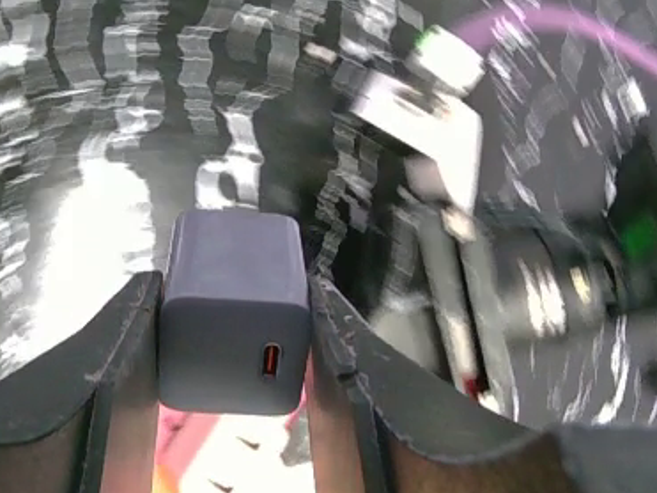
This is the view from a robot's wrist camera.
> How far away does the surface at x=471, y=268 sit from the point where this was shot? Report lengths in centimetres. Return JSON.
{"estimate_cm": 29.6}
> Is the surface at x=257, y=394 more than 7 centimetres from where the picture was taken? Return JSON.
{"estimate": true}
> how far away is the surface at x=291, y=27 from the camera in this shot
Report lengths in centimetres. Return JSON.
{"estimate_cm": 33.0}
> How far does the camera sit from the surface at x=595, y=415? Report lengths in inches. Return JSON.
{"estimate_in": 18.8}
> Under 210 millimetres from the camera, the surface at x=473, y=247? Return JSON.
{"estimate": false}
